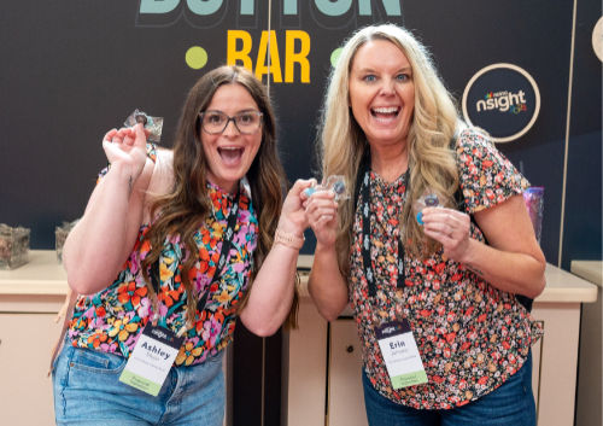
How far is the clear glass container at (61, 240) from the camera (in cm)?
255.1
